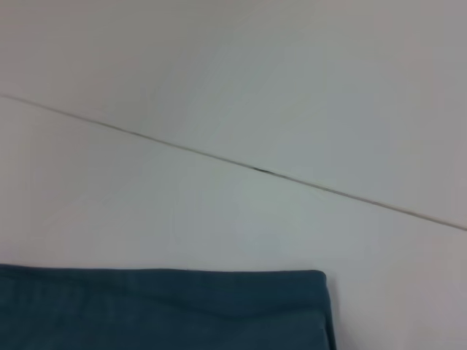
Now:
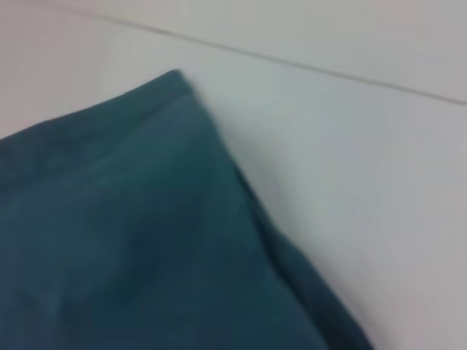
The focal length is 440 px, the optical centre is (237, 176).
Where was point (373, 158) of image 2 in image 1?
out of view
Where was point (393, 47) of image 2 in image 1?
out of view
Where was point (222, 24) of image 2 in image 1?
[337, 157]
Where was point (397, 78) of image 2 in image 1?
out of view
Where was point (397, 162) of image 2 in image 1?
out of view
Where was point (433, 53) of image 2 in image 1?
out of view
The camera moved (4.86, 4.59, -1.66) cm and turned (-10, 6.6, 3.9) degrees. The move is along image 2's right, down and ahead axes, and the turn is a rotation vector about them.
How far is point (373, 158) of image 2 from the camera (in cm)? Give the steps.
Match in image 1: out of view, so can't triangulate
Depth by eye ≈ 32.0 cm
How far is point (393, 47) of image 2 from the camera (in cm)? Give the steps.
Match in image 1: out of view, so can't triangulate
Depth by eye ≈ 37.3 cm
